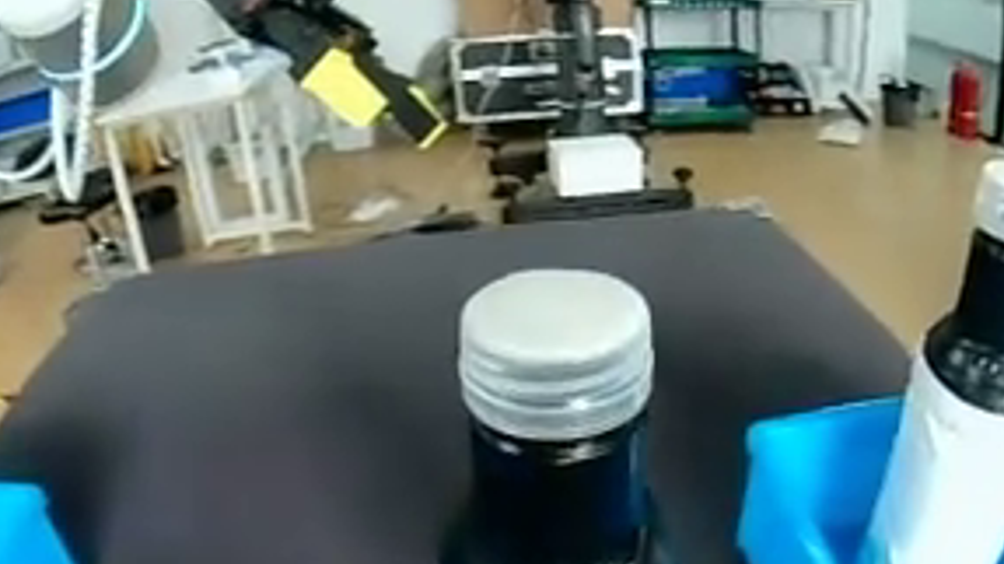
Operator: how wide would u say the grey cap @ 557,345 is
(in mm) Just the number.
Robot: 38
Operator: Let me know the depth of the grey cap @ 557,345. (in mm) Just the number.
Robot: 139
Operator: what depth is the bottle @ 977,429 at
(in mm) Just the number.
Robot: 209
